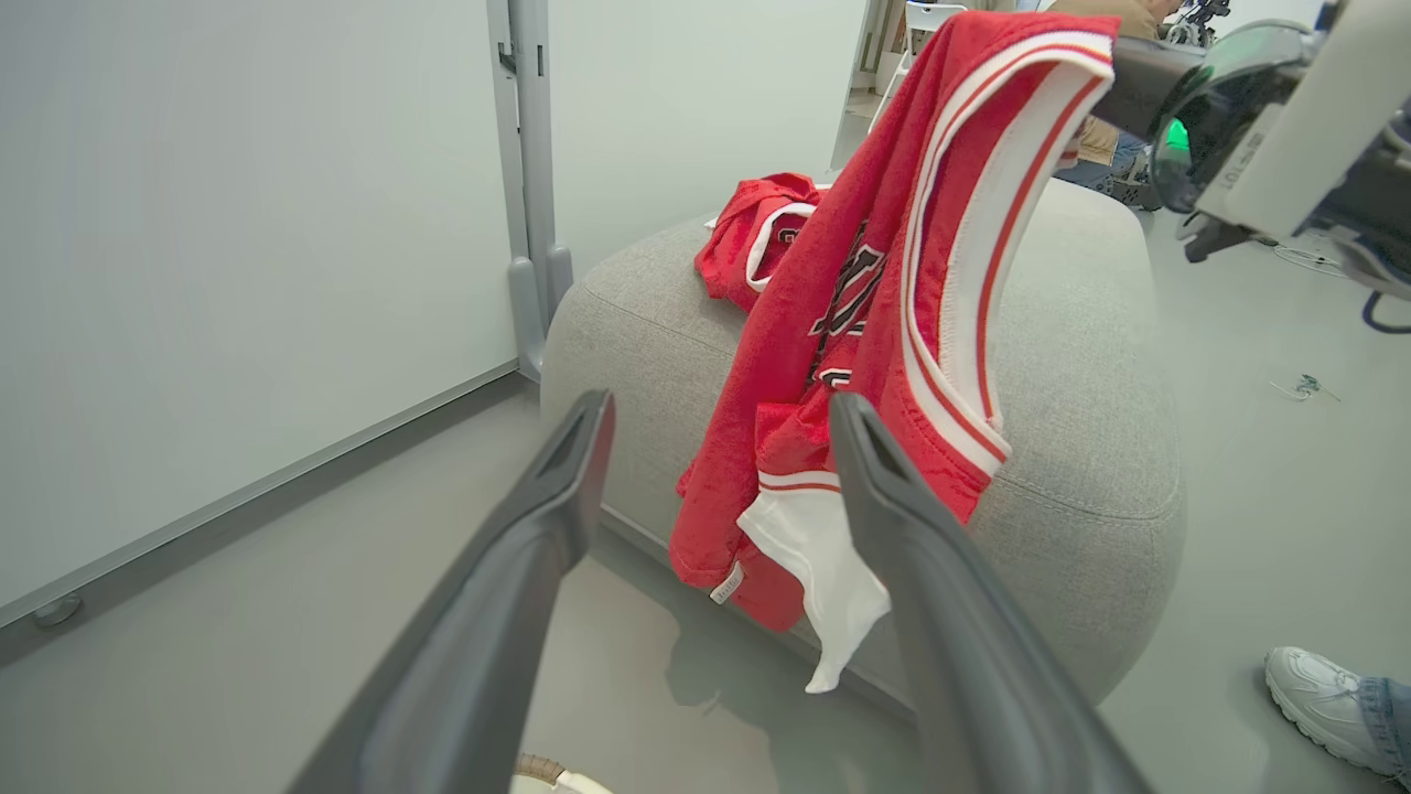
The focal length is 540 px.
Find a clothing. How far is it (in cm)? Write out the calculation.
Position in the image: (854, 299)
Endpoints: (772, 277), (988, 365)
Size in pixels = sqrt((988 - 772)^2 + (365 - 277)^2) = 233 px
Actual size ≈ 11.1 cm
Distance from the camera = focal length * actual size / size in pixels = 540 * 11.1 / 233 = 25.7 cm
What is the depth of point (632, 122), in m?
0.818
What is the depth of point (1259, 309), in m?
1.617
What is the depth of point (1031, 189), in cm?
18.3
